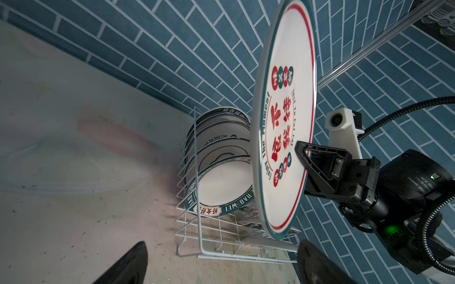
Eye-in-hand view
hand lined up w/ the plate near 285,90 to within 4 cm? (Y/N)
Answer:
N
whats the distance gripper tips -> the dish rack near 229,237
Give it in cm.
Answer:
About 40.5 cm
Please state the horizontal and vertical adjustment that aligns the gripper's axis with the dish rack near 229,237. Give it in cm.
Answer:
2.9 cm to the right, 31.7 cm down
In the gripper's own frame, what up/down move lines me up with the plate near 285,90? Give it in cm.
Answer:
7.1 cm up
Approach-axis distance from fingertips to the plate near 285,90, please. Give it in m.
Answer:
About 0.106 m
